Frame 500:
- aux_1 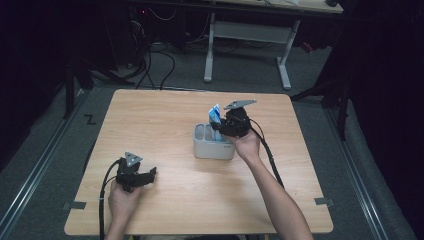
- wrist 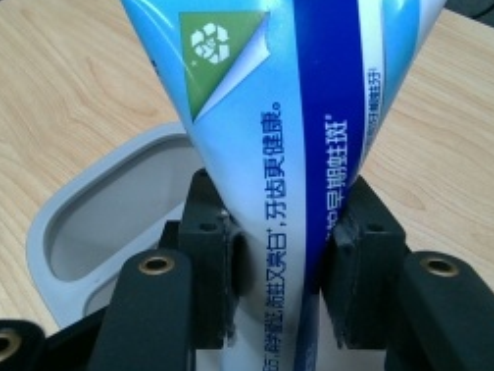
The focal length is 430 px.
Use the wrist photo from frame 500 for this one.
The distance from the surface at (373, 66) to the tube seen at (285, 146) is 0.020 metres.
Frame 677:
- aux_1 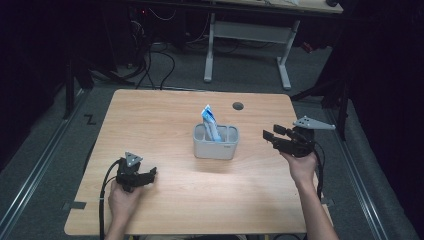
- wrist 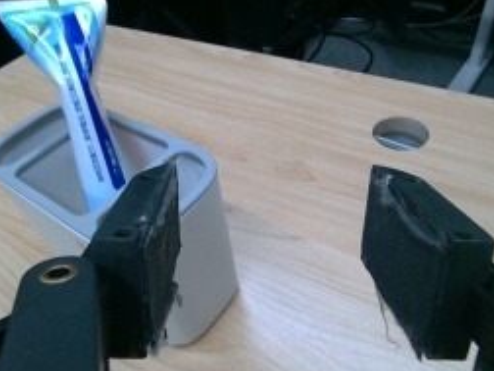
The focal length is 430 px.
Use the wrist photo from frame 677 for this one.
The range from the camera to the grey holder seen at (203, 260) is 0.237 metres.
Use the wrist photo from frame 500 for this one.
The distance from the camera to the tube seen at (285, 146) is 0.076 metres.
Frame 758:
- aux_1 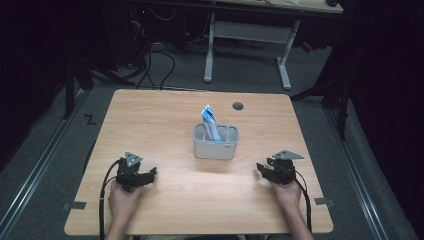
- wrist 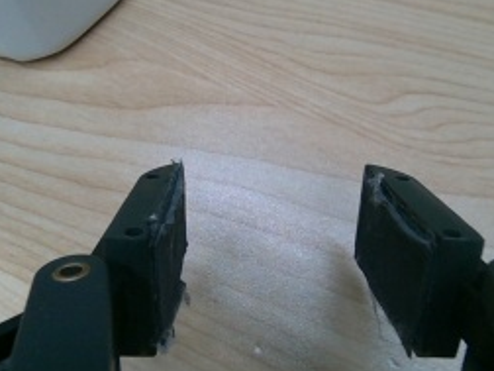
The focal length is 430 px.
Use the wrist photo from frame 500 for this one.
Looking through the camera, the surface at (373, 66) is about 0.073 metres away.
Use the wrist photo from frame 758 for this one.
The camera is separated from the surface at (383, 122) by 0.140 metres.
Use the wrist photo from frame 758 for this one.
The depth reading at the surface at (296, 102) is 0.145 metres.
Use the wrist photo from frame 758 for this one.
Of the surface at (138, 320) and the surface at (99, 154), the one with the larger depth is the surface at (99, 154).
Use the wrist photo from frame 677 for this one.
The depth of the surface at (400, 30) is 1.500 metres.
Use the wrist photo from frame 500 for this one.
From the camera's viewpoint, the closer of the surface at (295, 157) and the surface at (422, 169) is the surface at (295, 157).
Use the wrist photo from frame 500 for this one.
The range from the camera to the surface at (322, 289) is 0.092 metres.
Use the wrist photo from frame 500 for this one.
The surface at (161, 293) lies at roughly 0.067 metres from the camera.
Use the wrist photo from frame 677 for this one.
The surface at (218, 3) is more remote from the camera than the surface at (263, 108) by 0.919 metres.
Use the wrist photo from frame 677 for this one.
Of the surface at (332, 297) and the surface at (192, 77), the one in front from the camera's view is the surface at (332, 297).
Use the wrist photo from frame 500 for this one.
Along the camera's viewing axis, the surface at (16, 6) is 0.409 metres out.
